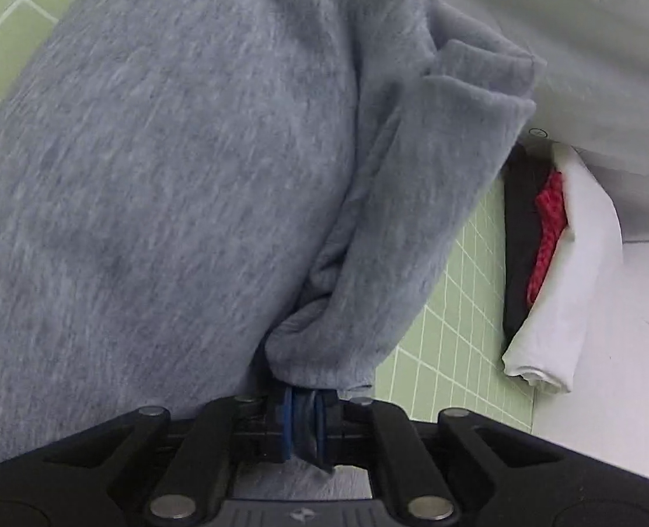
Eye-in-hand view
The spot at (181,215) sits 4in from the camera.
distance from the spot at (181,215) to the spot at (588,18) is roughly 19in
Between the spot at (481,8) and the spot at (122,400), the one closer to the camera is the spot at (122,400).
